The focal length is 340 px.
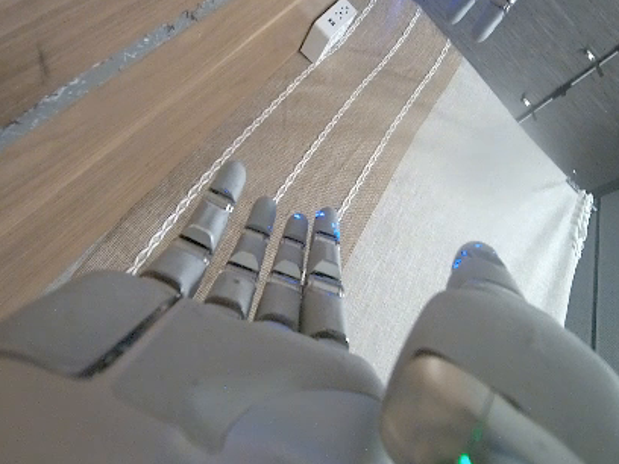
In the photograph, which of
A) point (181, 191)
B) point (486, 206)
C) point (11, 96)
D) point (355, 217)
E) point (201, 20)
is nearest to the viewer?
point (11, 96)

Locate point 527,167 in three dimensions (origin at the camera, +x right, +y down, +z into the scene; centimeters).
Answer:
(50.2, -13.6, 79.3)

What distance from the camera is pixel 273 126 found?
588 mm

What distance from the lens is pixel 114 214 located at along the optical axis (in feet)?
1.432

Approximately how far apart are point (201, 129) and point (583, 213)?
87.4cm

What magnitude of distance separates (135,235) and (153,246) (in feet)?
0.087

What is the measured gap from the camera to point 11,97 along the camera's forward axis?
196 mm

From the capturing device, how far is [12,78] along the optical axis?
7.44 inches

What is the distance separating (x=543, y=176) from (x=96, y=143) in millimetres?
893

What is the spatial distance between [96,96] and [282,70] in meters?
0.425

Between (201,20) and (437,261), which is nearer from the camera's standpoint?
(201,20)

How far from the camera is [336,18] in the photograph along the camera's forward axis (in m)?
0.698

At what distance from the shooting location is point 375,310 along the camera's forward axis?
1.814 feet

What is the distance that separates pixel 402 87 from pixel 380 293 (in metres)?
0.415

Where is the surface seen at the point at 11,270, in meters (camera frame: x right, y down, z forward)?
(-0.274, 0.033, 0.308)

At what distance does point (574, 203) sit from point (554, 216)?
86 mm

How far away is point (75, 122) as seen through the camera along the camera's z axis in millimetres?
259

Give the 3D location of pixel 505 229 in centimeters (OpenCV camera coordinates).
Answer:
(40.7, -0.3, 71.0)

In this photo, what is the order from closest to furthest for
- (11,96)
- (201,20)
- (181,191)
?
(11,96)
(201,20)
(181,191)

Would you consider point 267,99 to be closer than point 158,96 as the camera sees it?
No

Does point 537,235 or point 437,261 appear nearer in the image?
point 437,261

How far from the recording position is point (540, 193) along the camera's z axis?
78.2 cm

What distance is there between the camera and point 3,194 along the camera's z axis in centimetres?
23.8
